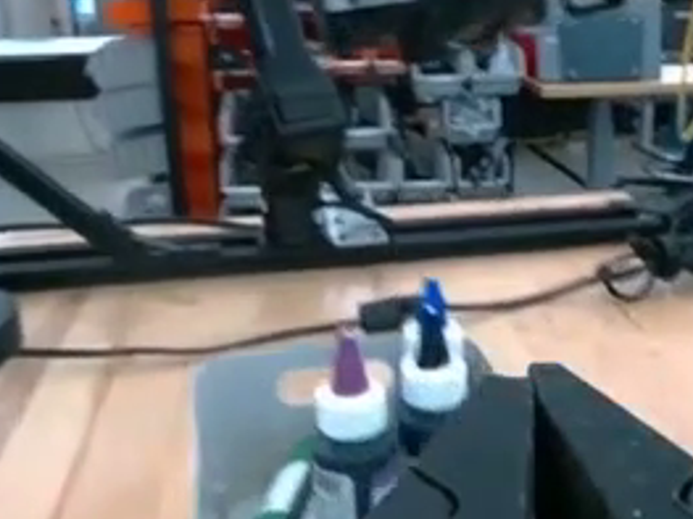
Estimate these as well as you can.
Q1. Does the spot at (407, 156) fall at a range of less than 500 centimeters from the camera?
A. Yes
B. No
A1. A.

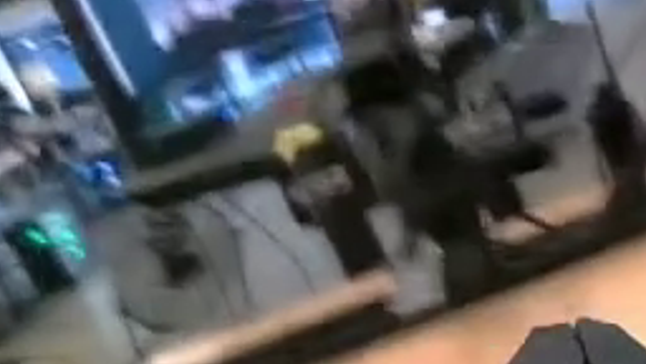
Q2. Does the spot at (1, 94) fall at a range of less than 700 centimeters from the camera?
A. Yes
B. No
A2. A.

